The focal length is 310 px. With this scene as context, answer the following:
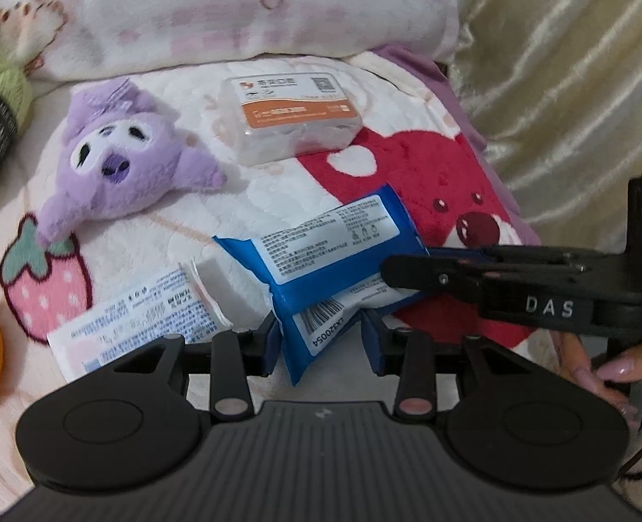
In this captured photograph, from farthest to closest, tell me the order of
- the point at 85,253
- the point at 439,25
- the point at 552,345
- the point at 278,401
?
the point at 439,25 → the point at 552,345 → the point at 85,253 → the point at 278,401

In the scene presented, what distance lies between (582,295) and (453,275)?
0.063 m

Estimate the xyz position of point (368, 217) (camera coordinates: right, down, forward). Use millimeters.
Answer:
(27, -24, 174)

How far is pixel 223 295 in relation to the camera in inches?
6.12

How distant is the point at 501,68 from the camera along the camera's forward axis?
48.0 centimetres

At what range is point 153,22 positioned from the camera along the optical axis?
15.9 centimetres

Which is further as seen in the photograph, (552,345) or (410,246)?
(552,345)

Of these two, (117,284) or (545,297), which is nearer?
(545,297)

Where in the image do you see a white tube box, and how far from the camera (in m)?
(150, 315), 0.123 m

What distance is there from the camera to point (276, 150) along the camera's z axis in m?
0.192

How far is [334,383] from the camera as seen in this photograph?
154 millimetres

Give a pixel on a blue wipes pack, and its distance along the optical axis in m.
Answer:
(331, 252), 0.157 m

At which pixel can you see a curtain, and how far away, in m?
(570,88), 0.383 m

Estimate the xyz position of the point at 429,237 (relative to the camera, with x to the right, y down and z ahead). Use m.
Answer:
(0.075, -0.016, 0.210)

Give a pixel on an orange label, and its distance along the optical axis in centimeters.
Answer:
(293, 113), 18.3 centimeters

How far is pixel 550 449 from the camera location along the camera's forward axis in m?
0.040

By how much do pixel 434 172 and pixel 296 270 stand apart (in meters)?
0.158

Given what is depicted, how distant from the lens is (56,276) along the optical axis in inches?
4.89

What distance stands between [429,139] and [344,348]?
200 millimetres

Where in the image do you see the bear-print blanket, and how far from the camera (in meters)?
[436,172], 0.239 meters

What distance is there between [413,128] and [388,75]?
0.076 m

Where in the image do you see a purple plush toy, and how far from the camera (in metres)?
(120, 160), 0.130 metres

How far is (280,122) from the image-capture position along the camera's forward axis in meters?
0.178
